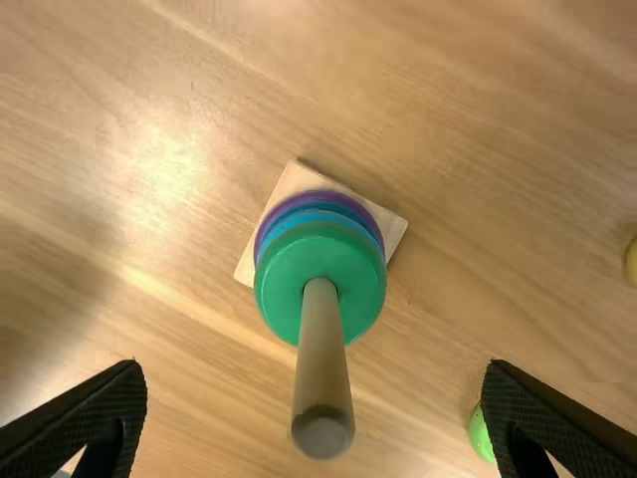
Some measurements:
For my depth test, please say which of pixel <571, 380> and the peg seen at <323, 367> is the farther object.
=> Pixel <571, 380>, it's more distant.
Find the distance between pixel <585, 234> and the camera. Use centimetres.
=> It's roughly 25.6 centimetres from the lens.
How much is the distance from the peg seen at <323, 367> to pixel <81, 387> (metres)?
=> About 0.053 metres, straight-line.
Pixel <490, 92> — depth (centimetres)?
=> Roughly 23.7 centimetres.
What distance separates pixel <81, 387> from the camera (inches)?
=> Somewhere near 3.0 inches.
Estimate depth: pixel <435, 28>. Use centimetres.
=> Depth: 22.9 centimetres.
